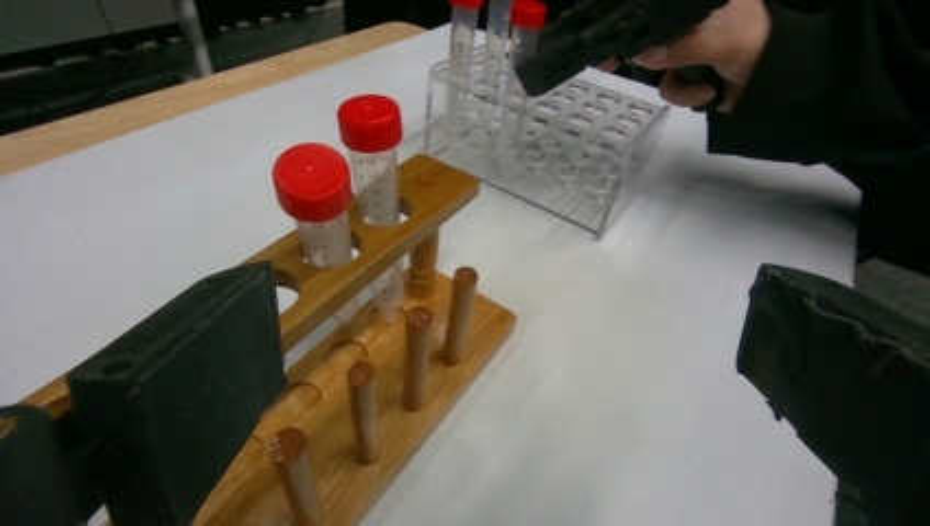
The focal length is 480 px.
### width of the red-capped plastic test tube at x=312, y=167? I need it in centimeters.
1.8 cm

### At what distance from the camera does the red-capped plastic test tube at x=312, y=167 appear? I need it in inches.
5.1 in

